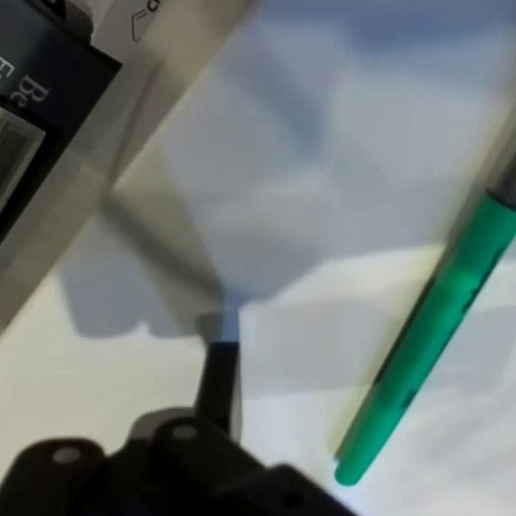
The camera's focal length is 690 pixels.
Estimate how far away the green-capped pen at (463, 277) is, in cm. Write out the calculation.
Real size ≈ 1.1 cm
Edges: (441, 263), (481, 288)
Apparent size = √((481 - 441)² + (288 - 263)²) = 47 px
Distance = focal length · real size / apparent size = 690 · 1.1 / 47 = 16.1 cm
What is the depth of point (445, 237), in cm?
16.3
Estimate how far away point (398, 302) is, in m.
0.17
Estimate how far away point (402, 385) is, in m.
0.18
